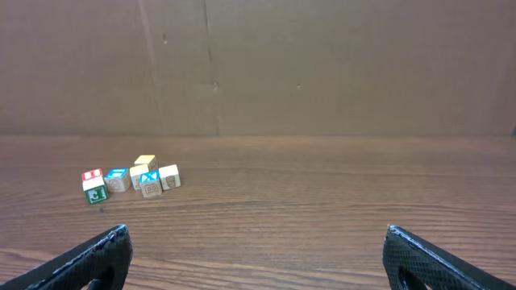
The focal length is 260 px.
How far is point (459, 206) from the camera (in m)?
0.373
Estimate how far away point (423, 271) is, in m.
0.073
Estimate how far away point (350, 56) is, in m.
0.541
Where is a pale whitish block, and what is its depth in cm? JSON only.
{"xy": [169, 172], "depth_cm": 44.5}
